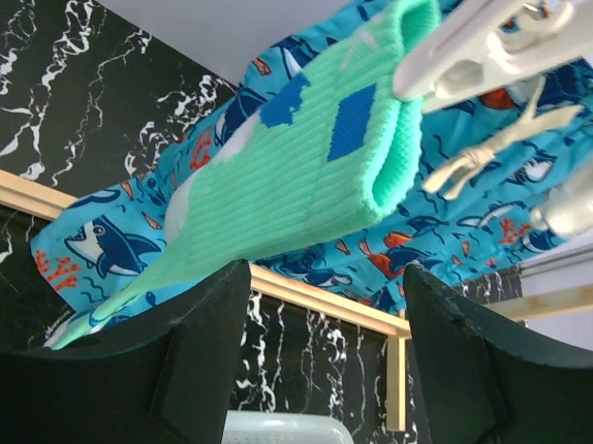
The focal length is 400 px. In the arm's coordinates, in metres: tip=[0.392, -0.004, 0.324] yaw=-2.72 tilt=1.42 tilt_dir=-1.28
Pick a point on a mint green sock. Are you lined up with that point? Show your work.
Mint green sock: at (322, 163)
Where the gripper would land if lowered straight down: (107, 372)
Error right in the picture ~ -0.018 m, after correcting for the viewing angle (in raw pixels, the point is right of the landing spot)
Error up in the picture ~ 0.031 m
Picture right, in the arm's axes = (cos(yaw), sin(yaw)) = (cos(-2.72), sin(-2.72)) = (-0.912, -0.409)
Picture up, in the arm's axes = (-sin(yaw), cos(yaw)) = (0.409, -0.912)
Move = error right * picture right + error up * picture up = -0.018 * (-0.912, -0.409) + 0.031 * (0.409, -0.912) = (0.029, -0.021) m
Goal = tip + move = (0.392, -0.004) + (0.029, -0.021) = (0.421, -0.025) m
Distance to move = sqrt(0.029**2 + (-0.021)**2) = 0.036 m
Lined up (within 0.02 m)? 0.036 >= 0.02, so no
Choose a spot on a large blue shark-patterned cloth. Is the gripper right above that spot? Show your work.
Large blue shark-patterned cloth: at (471, 235)
Where the gripper would land if lowered straight down: (107, 372)
Error right in the picture ~ 0.253 m
Error up in the picture ~ 0.133 m
Picture right, in the arm's axes = (cos(yaw), sin(yaw)) = (cos(-2.72), sin(-2.72)) = (-0.912, -0.409)
Picture up, in the arm's axes = (-sin(yaw), cos(yaw)) = (0.409, -0.912)
Move = error right * picture right + error up * picture up = 0.253 * (-0.912, -0.409) + 0.133 * (0.409, -0.912) = (-0.176, -0.225) m
Goal = tip + move = (0.392, -0.004) + (-0.176, -0.225) = (0.216, -0.229) m
Distance to move = sqrt((-0.176)**2 + (-0.225)**2) = 0.286 m
Lined up (within 0.02 m)? 0.286 >= 0.02, so no
